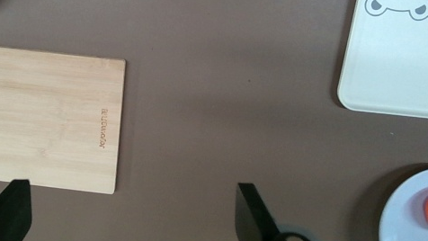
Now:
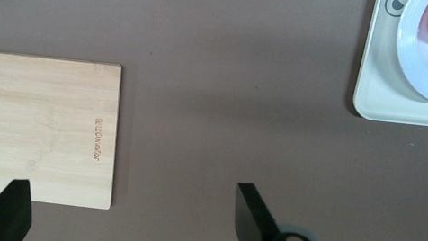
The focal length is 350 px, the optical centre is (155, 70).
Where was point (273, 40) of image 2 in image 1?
[264, 37]
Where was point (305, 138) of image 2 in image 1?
[294, 128]
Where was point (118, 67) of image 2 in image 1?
[122, 62]
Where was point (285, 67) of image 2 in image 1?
[275, 62]
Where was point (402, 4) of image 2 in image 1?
[380, 5]
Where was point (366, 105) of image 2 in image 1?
[349, 97]
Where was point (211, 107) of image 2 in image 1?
[208, 99]
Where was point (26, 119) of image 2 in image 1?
[37, 109]
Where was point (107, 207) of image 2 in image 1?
[111, 192]
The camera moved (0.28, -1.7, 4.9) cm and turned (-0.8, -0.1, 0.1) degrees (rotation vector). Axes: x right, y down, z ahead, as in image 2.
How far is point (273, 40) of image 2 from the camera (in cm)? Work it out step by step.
Match in image 1: (264, 37)
Lens distortion: small
With the camera's turn undone = (264, 37) rotated by (0.8, 0.1, -0.1) degrees = (265, 32)
Shift in x = 265 − 273 = -8 px, too small to triangulate
Estimated depth ≈ 51.0 cm
